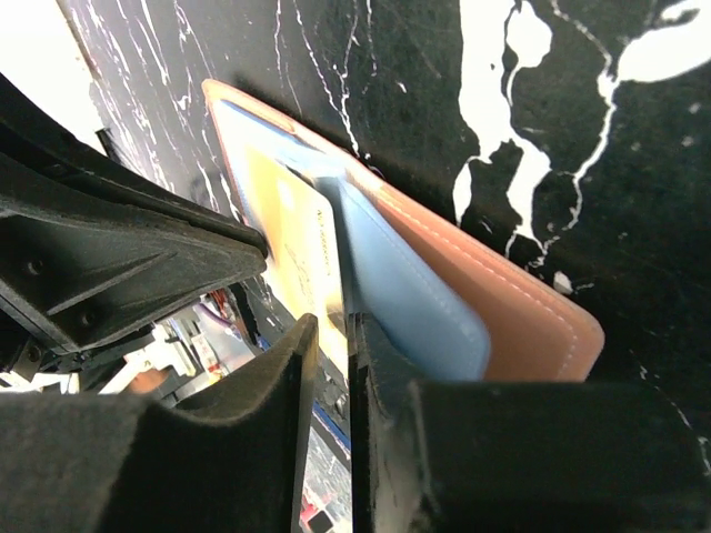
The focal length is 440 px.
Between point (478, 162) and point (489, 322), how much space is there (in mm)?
37

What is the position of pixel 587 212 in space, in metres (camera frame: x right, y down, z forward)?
(0.038, -0.009, 0.071)

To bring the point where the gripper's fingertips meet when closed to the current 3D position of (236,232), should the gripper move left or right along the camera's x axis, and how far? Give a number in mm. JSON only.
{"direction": "left", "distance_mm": 40}

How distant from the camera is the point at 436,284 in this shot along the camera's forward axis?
0.354 ft

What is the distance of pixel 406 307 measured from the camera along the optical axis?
12.2 cm

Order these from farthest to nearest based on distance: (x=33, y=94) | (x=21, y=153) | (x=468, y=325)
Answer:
(x=33, y=94) > (x=21, y=153) > (x=468, y=325)

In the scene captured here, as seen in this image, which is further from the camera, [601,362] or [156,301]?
[156,301]

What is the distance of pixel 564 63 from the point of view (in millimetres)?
62

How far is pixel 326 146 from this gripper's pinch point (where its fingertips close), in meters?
0.058

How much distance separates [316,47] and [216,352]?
77.3 cm

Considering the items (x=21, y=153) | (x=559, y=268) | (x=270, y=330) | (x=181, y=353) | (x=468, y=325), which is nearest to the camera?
(x=559, y=268)

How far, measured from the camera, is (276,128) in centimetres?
13.8

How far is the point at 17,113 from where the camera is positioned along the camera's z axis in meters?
0.143

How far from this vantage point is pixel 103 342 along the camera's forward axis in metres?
0.174

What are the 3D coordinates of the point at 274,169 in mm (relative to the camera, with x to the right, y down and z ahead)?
(-27, -34, 145)

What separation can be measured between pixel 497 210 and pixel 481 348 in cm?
3.5

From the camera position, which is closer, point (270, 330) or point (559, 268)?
point (559, 268)

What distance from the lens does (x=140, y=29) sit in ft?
0.727

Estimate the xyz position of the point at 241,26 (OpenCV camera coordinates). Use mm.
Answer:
(-36, -76, 135)

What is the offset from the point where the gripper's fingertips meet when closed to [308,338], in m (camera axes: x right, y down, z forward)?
(-0.005, 0.002, -0.026)

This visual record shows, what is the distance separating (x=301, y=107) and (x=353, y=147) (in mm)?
25

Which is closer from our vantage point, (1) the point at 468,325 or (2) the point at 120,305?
(1) the point at 468,325

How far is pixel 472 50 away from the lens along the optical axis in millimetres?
73

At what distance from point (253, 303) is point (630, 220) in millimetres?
295

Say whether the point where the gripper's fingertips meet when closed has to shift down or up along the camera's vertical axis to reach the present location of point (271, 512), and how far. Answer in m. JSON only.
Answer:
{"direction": "down", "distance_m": 0.027}

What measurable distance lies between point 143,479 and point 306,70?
0.108 meters

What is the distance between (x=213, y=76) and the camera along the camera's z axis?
6.76 inches
